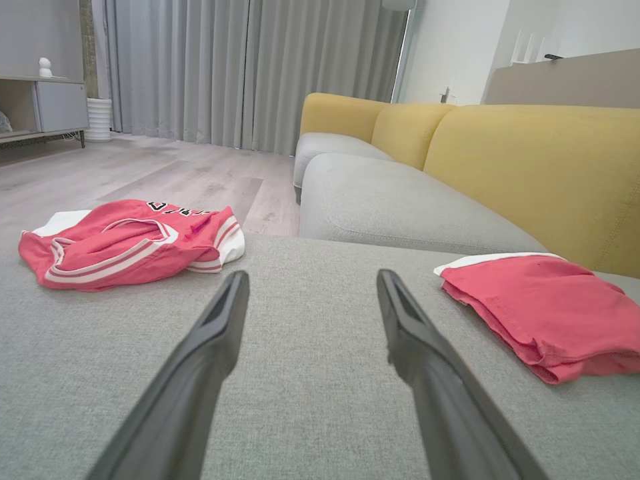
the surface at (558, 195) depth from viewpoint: 0.83m
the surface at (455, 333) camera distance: 0.30m
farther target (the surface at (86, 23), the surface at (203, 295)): The surface at (86, 23)
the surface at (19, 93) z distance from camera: 1.96m
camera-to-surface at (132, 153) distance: 2.59m
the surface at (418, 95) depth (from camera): 2.80m
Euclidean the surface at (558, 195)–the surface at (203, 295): 0.90m
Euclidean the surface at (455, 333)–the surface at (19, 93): 2.80m
